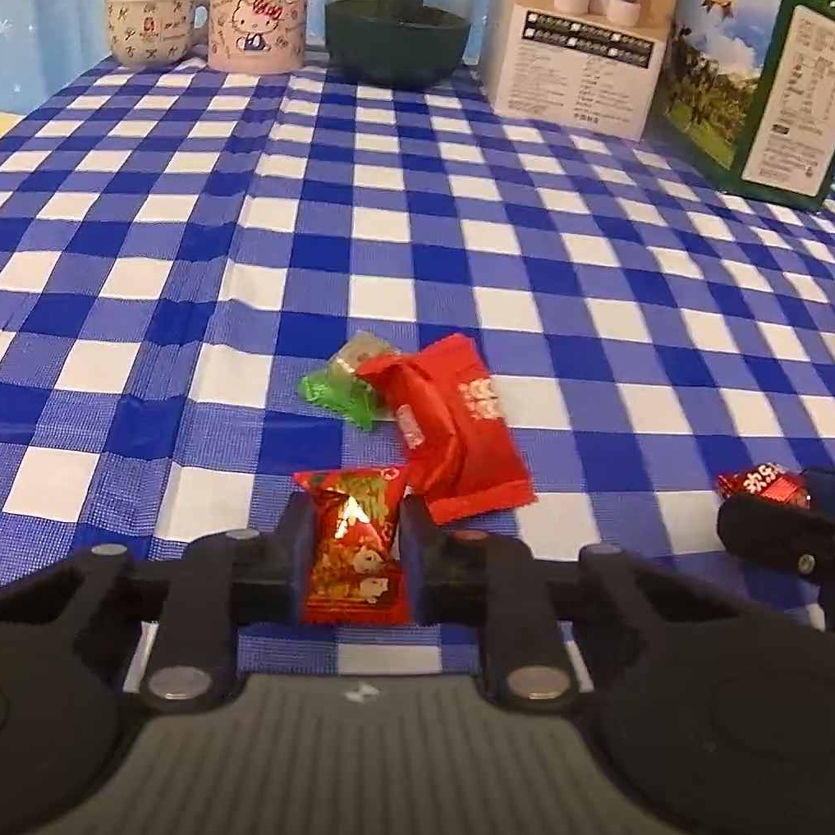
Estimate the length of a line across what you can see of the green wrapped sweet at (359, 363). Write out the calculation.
True span ≈ 3.2 cm
Edges: (334, 414), (373, 336)
Apparent span = √((373 - 334)² + (414 - 336)²) = 87 px
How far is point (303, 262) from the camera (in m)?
0.272
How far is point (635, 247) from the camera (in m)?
0.315
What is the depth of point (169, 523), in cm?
17.2
